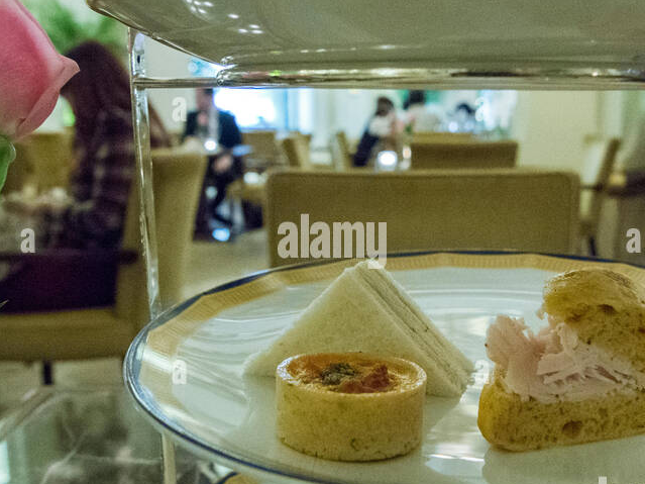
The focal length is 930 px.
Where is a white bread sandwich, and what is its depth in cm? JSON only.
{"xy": [370, 329], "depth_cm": 32.7}
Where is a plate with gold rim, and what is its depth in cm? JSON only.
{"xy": [501, 3], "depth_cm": 22.4}
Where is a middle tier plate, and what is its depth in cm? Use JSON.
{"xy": [454, 452], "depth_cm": 27.6}
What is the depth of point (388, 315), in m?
0.328
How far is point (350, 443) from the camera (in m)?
0.263
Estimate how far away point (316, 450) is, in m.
0.265
